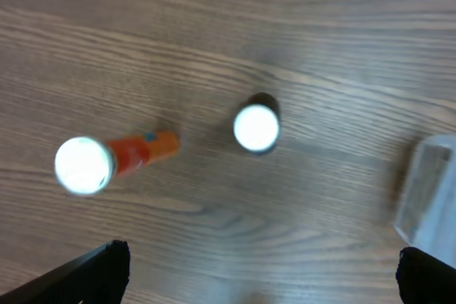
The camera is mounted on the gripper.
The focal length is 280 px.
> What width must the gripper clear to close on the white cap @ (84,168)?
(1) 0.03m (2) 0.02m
(1) 0.03m
